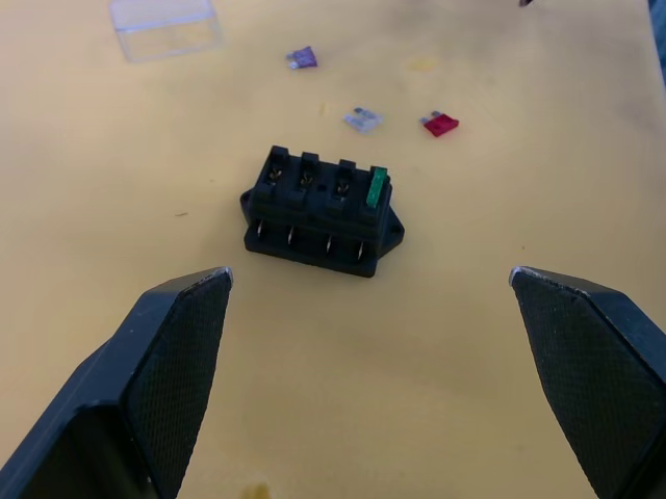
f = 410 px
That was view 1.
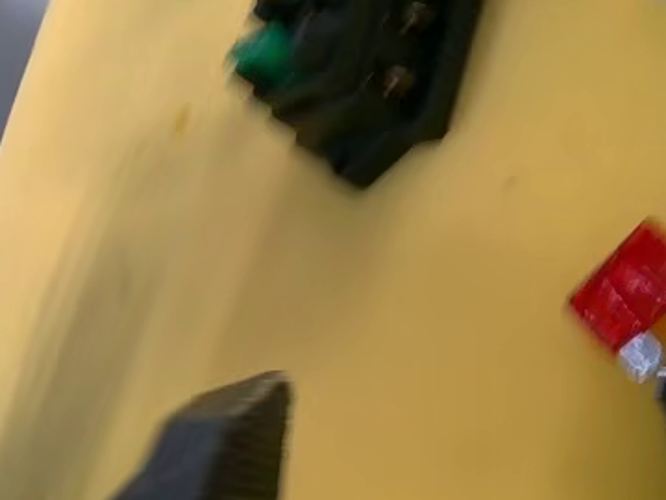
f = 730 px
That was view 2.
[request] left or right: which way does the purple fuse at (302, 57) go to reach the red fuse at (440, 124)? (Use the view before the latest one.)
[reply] Right
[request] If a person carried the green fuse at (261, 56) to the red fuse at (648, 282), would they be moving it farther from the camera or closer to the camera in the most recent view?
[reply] Closer
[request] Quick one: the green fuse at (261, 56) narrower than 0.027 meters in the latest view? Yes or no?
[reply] Yes
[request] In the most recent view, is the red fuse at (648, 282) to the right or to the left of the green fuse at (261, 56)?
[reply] Right
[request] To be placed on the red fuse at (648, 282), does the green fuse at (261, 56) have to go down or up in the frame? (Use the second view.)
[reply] Down
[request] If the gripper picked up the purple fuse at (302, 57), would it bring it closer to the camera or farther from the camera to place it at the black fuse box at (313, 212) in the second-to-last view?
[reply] Closer
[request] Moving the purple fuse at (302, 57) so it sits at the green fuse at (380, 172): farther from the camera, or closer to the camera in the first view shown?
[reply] Closer
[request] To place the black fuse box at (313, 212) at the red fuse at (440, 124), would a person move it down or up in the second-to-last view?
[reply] Up
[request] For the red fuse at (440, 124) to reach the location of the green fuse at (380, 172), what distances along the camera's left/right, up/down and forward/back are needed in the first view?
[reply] Left: 0.046 meters, down: 0.044 meters, back: 0.075 meters
